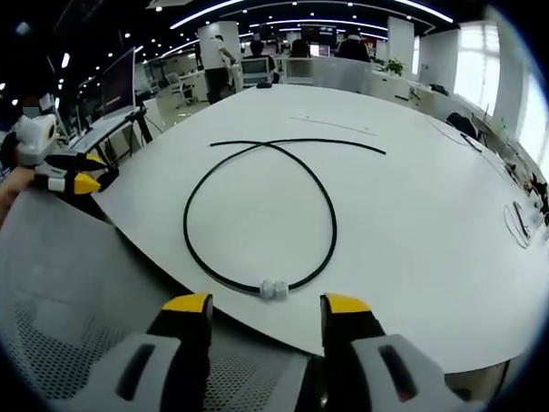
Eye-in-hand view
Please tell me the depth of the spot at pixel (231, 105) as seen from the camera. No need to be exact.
30 inches.
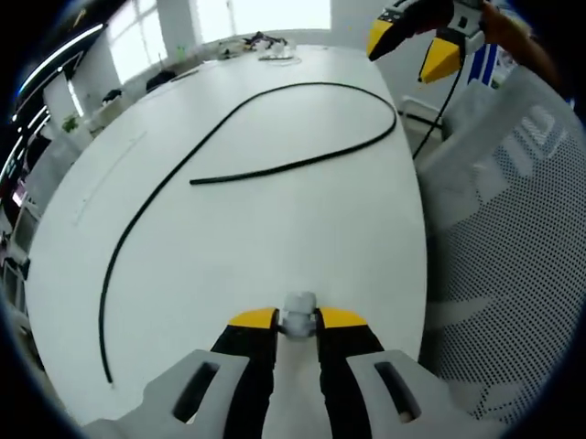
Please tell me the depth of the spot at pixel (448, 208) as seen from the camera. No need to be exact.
7 inches.
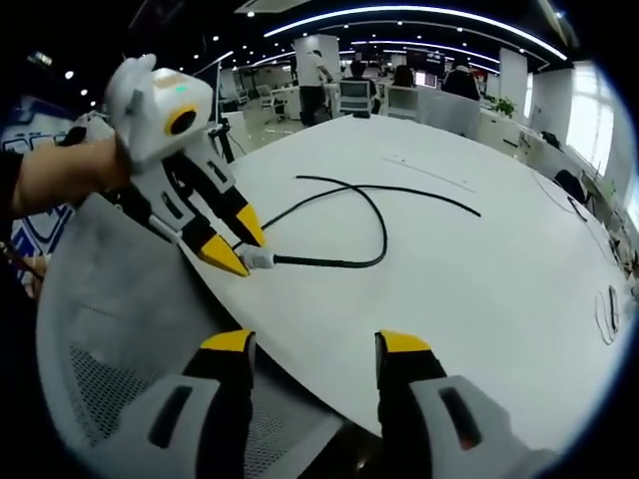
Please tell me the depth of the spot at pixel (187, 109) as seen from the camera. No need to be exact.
4 inches.
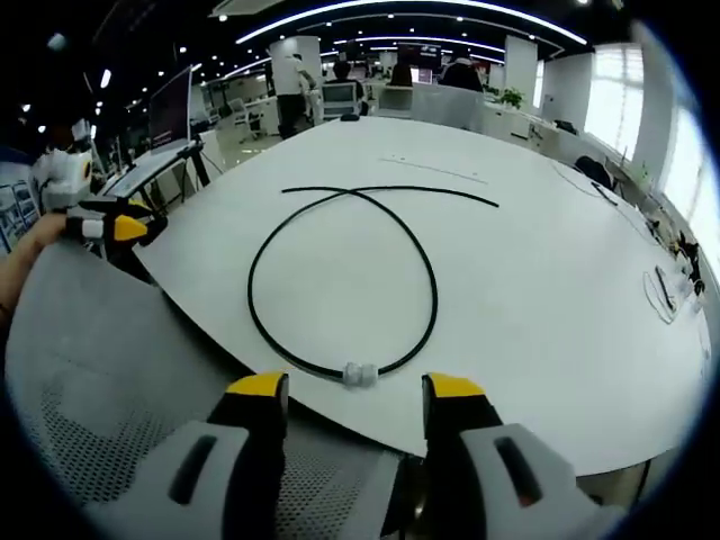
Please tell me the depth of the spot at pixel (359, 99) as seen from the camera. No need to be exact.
92 inches.
